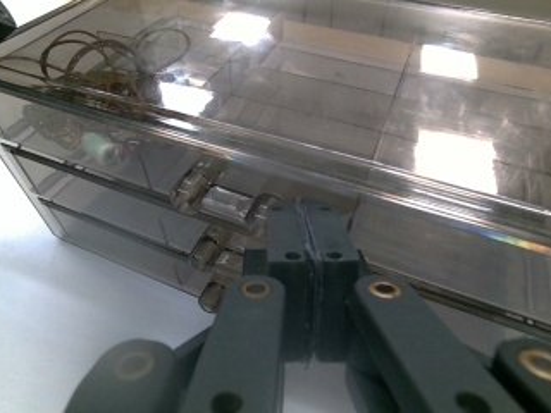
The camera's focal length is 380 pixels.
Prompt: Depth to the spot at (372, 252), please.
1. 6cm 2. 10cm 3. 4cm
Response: 2

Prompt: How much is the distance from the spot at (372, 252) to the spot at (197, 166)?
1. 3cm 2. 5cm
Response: 2

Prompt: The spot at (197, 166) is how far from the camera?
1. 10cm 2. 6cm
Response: 1

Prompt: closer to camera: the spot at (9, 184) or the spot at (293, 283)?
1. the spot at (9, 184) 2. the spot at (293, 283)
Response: 2

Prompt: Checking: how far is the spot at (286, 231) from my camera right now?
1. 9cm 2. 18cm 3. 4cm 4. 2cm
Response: 1

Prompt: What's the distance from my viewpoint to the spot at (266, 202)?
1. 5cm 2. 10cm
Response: 2

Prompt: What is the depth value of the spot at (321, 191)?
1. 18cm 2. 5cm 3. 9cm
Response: 3

